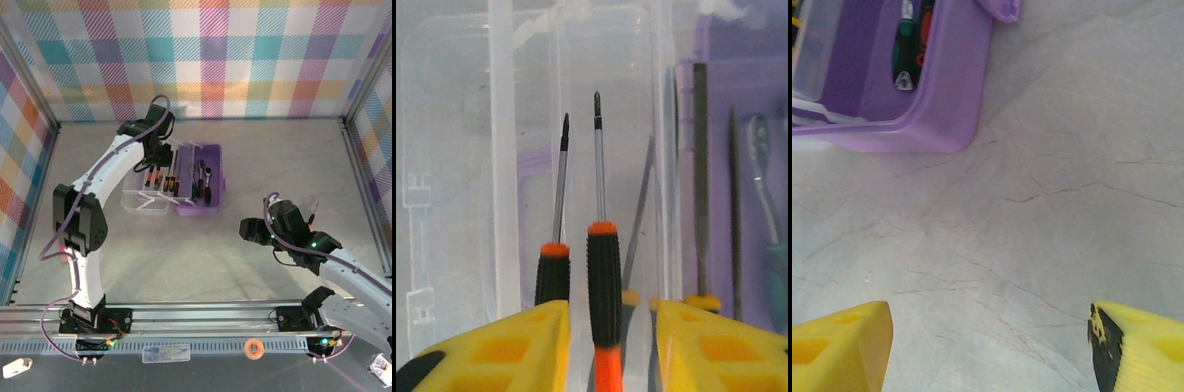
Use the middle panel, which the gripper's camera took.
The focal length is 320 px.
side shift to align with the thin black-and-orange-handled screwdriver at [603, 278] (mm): left 3
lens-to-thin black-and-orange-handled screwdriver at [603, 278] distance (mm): 117
